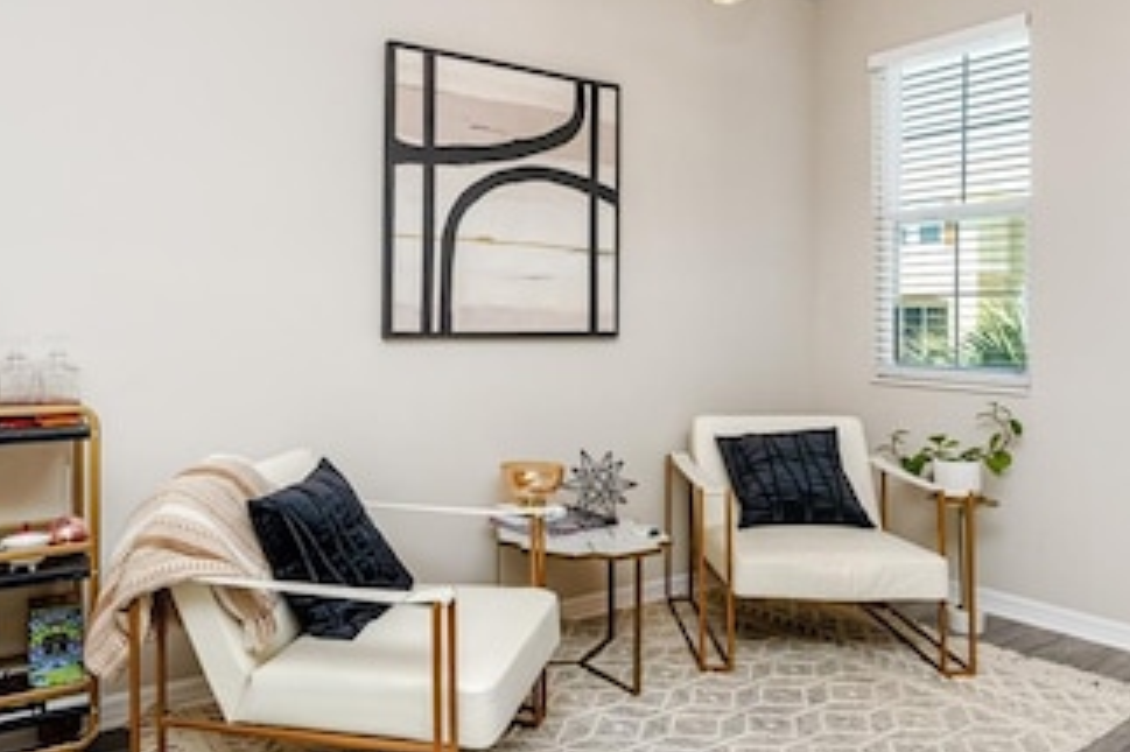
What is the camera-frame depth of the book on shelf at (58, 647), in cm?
228.3
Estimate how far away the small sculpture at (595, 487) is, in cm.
322.5
